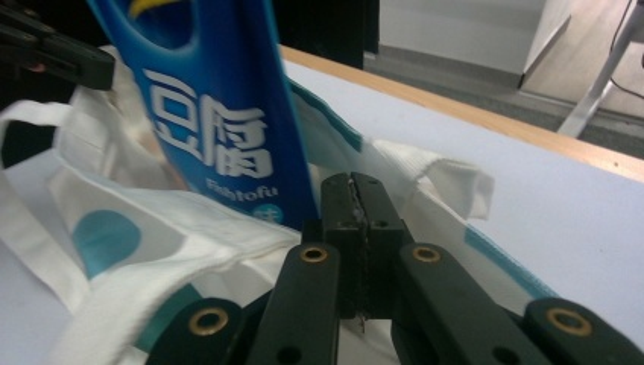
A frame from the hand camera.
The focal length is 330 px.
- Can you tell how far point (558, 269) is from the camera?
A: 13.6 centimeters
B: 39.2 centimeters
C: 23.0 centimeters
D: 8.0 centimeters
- C
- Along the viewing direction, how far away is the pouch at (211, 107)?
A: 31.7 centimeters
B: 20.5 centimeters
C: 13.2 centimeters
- C
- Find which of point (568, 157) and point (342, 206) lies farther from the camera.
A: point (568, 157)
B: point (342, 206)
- A
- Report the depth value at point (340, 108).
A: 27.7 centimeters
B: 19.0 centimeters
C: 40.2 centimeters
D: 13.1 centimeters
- C
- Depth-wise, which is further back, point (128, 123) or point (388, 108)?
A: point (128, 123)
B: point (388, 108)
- B
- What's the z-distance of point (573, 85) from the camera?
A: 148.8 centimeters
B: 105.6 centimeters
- A
